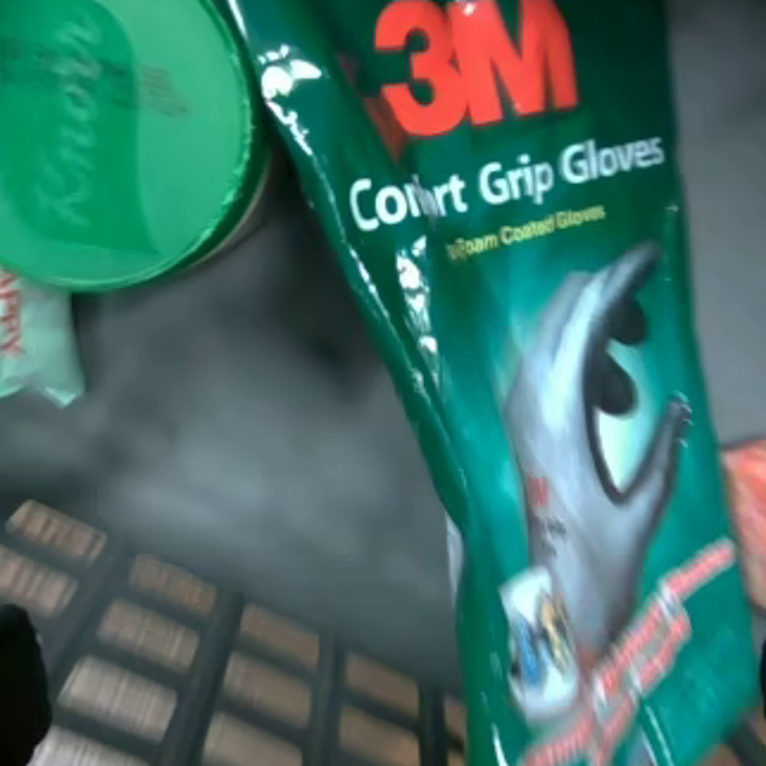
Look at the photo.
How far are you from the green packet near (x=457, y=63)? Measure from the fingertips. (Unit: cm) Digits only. 13.0
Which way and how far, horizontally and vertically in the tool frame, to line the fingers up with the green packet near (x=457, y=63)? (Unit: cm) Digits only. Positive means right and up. [1.0, 5.9]
